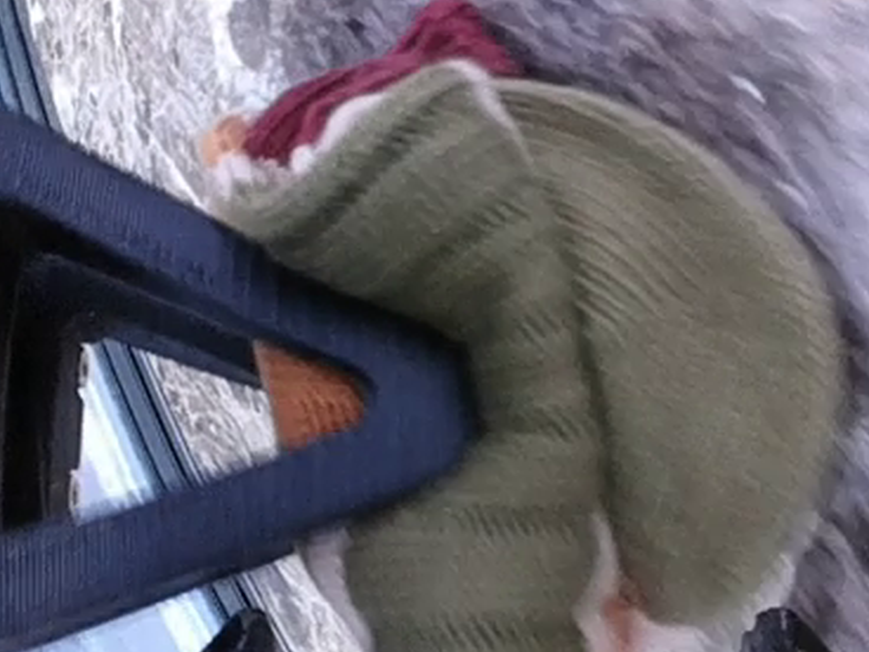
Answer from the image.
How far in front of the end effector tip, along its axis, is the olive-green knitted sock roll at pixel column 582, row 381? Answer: 0.022 m
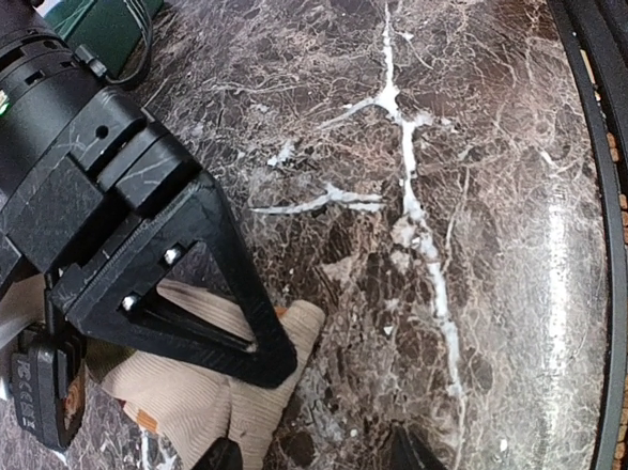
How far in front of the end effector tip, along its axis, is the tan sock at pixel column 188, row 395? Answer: 0.065 m
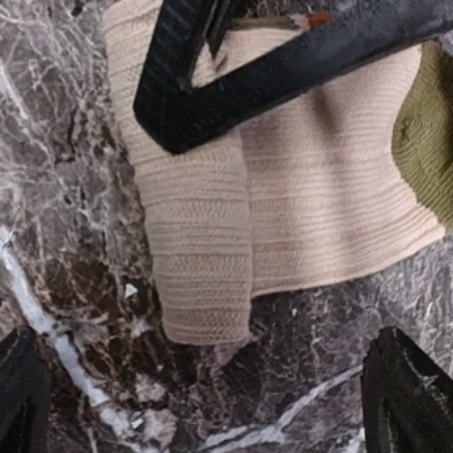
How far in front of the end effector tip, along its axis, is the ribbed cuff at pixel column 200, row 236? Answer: 0.029 m
